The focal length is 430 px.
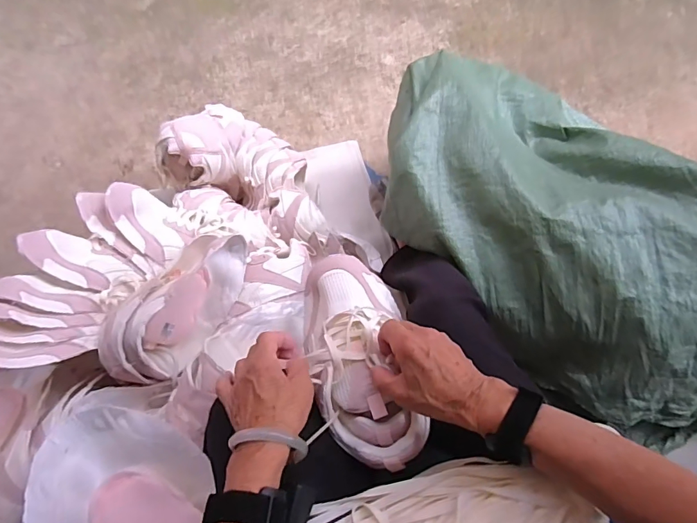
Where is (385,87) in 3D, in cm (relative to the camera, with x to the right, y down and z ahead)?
(11.4, -52.7, 129.0)

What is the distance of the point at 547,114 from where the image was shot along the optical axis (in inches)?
31.51

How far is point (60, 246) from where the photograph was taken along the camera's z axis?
642 mm

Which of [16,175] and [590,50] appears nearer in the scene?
[16,175]

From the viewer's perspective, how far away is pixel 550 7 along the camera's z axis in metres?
1.464

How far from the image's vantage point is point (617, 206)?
635mm

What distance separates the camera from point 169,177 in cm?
95.1

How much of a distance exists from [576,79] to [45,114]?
62.47 inches

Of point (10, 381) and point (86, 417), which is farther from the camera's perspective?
point (10, 381)

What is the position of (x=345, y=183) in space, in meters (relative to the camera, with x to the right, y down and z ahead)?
(-0.006, -0.197, 1.084)

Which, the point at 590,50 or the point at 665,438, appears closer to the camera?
the point at 665,438

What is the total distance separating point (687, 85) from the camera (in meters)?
1.258

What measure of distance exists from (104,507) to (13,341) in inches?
10.47

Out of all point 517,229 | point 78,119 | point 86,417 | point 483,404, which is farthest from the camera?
point 78,119

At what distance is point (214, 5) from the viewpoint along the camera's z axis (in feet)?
5.199

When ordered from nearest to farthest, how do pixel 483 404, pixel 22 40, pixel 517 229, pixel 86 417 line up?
pixel 483 404
pixel 86 417
pixel 517 229
pixel 22 40

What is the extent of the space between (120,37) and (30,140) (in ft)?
1.676

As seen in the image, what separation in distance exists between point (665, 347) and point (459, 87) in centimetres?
53.0

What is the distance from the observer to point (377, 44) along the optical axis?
140.3 cm

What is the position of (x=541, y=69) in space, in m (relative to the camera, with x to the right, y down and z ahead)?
(0.618, -0.612, 1.330)

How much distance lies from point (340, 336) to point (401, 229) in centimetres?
32.9

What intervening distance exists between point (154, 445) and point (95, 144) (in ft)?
3.529

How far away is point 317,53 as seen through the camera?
1389mm
